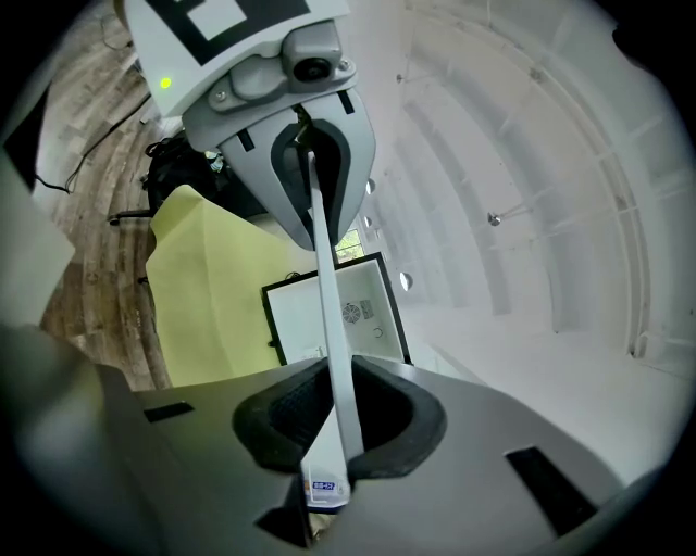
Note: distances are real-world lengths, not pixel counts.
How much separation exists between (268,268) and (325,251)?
2.274 ft

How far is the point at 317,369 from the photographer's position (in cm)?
9.2

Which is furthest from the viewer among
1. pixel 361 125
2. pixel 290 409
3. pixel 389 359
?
pixel 389 359

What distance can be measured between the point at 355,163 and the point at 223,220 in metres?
0.596

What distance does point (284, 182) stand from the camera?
95mm

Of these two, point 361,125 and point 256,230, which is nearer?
point 361,125

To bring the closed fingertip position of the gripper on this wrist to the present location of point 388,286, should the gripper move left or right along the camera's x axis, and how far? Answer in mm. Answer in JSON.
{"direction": "right", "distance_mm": 150}

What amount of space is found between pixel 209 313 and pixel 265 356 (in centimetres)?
24.9

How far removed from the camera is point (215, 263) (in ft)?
1.375

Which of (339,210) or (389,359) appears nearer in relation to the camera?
(339,210)

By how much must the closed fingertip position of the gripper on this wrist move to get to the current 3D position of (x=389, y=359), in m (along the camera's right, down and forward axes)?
(0.163, 0.249, 0.440)

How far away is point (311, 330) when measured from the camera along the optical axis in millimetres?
630

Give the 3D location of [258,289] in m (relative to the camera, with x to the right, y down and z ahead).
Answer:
(-0.346, 0.050, 0.600)

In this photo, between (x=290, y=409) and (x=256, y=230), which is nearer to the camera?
(x=290, y=409)

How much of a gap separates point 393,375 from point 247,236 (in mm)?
729

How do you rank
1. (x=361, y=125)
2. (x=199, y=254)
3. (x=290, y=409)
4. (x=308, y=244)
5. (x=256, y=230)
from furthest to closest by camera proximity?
(x=256, y=230), (x=199, y=254), (x=308, y=244), (x=361, y=125), (x=290, y=409)

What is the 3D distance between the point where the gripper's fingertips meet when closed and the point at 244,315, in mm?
503

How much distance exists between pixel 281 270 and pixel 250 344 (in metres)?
0.446

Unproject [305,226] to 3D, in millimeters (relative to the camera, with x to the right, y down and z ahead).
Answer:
(-30, -37, 116)

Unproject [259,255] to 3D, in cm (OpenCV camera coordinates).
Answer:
(-38.2, -9.2, 66.9)

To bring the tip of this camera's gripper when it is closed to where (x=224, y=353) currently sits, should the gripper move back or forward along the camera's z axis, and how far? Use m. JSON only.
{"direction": "forward", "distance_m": 0.255}

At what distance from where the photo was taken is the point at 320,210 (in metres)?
0.113

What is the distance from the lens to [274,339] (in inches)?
22.65

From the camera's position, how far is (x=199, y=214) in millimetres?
394

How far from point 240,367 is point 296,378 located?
1.539 feet

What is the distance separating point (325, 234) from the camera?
0.391 feet

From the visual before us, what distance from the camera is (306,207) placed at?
0.364ft
